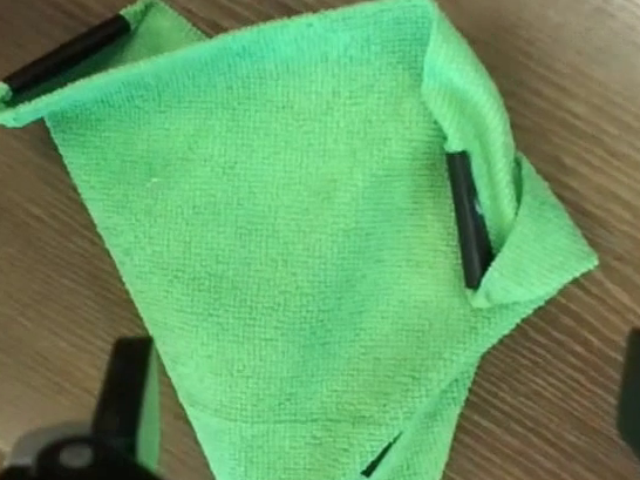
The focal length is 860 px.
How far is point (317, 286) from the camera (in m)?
0.324
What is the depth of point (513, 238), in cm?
29.4
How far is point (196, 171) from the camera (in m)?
0.324
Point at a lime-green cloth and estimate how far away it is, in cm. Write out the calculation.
Location: (293, 223)
Endpoints: (201, 37), (453, 439)
Size in pixels = √((453 - 201)² + (439 - 37)²) = 474 px
Actual size ≈ 17.3 cm
Depth = focal length × actual size / size in pixels = 860 × 17.3 / 474 = 31.4 cm
